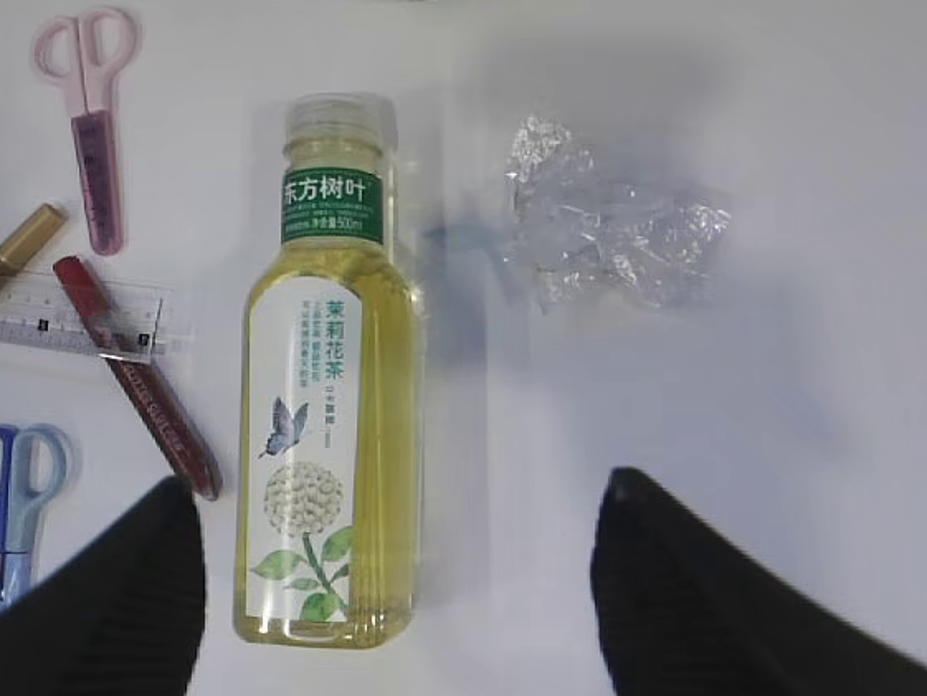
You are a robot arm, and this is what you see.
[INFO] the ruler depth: 14.9 in
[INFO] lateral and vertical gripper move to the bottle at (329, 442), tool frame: 0.8 in left; 3.2 in down
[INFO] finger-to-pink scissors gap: 13.6 in
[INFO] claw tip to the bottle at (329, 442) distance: 6.4 in
